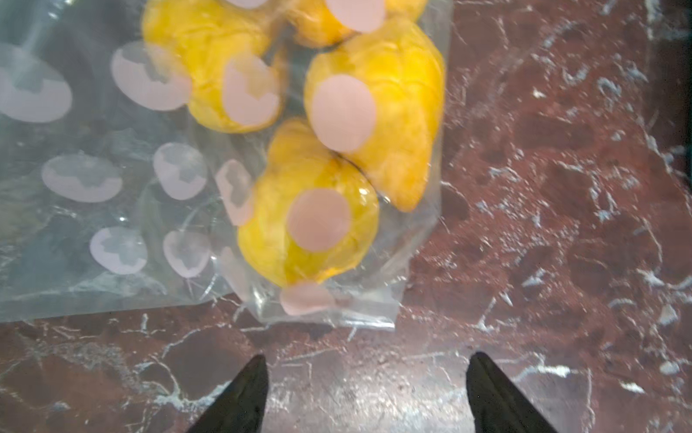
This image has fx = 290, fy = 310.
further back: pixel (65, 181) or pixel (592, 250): pixel (592, 250)
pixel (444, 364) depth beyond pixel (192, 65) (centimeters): 6.9
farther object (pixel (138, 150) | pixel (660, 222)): pixel (660, 222)
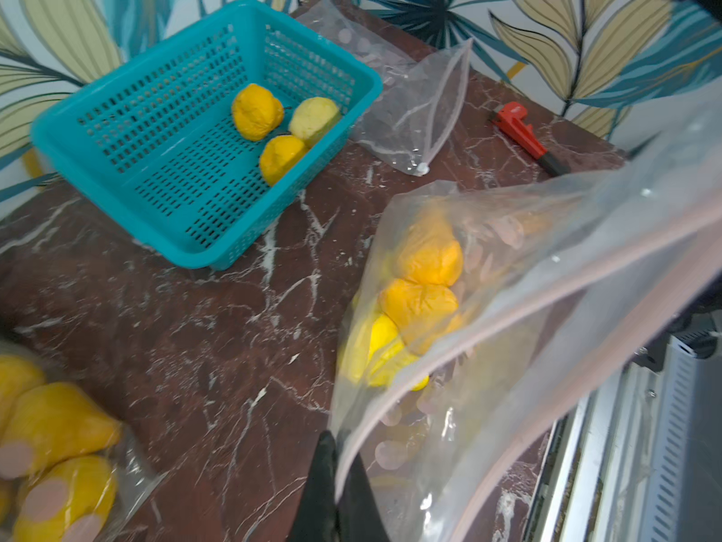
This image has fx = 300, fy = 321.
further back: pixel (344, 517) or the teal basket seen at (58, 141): teal basket seen at (58, 141)
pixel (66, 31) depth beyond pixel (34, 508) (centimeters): 12.4
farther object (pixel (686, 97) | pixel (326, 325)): pixel (686, 97)
